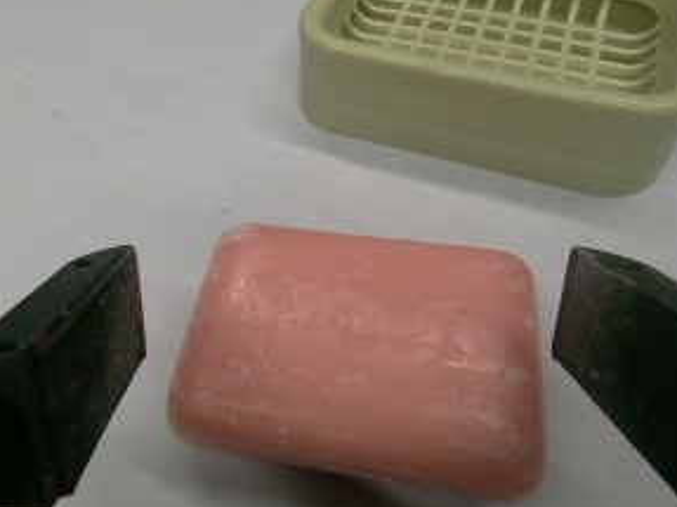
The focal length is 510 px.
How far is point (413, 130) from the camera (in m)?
0.167
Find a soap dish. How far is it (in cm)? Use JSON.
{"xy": [491, 41], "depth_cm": 18.0}
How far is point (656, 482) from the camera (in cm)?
11.5
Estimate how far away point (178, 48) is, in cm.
21.6
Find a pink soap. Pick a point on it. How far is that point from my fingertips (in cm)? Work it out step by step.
Where the fingertips would meet: at (346, 284), depth ≈ 11.2 cm
Pink soap: at (357, 369), depth ≈ 10.3 cm
Ahead = object depth - fingertip depth = 10.3 - 11.2 = -0.9 cm
Right of the fingertips ≈ 0.1 cm
Down from the fingertips ≈ 1.6 cm
Straight-line distance = √(ahead² + right² + down²) = √((-0.9)² + 0.1² + 1.6²) = 1.8 cm
